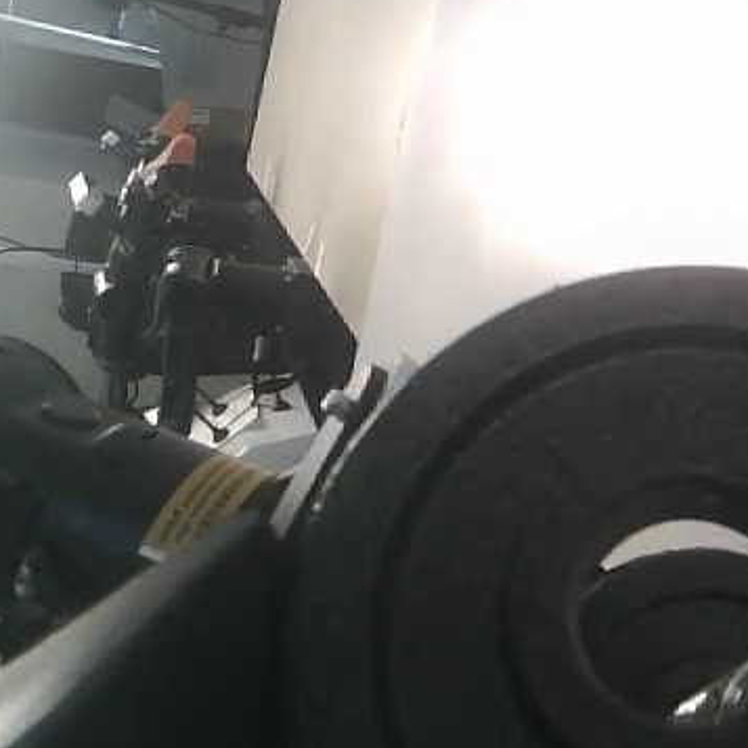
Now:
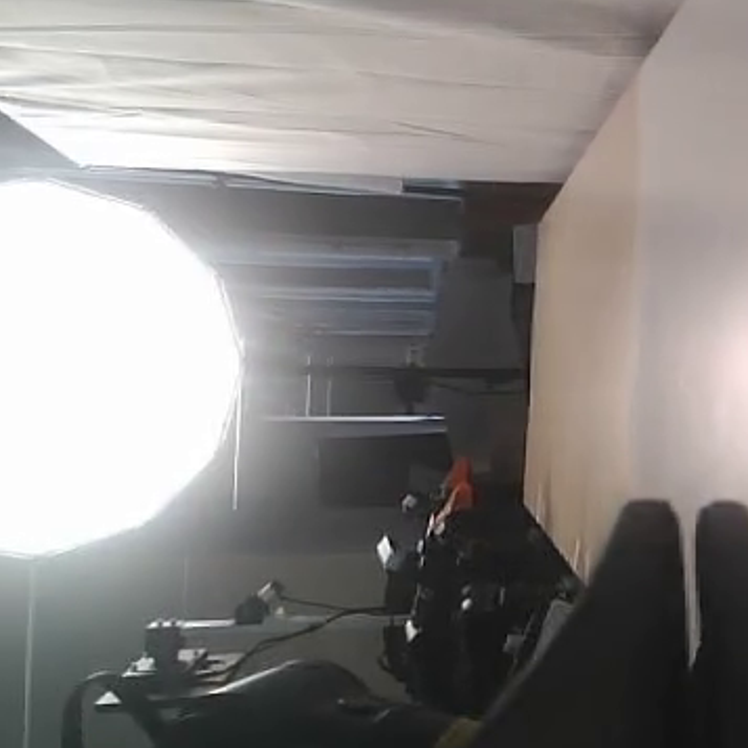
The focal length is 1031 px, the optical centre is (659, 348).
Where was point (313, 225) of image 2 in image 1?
out of view
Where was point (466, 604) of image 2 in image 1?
[171, 268]
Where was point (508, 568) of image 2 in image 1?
[224, 238]
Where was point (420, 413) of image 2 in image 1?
[126, 38]
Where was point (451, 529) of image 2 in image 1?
[164, 182]
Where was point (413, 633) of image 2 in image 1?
[104, 287]
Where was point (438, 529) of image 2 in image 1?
[149, 179]
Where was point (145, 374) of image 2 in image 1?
out of view
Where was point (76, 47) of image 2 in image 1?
out of view
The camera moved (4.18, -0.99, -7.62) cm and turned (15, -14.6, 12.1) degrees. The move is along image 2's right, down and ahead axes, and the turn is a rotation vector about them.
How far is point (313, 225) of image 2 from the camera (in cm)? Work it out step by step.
In image 1: out of view, so can't triangulate
Depth ≈ 497.1 cm
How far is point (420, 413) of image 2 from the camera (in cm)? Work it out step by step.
In image 1: (126, 38)
Lens distortion: small
With the camera's turn undone = (126, 38) rotated by (-15, 14.6, -12.1) degrees = (417, 409)
Disparity in y = 409 - 413 = -4 px, too small to triangulate
Depth ≈ 515.6 cm
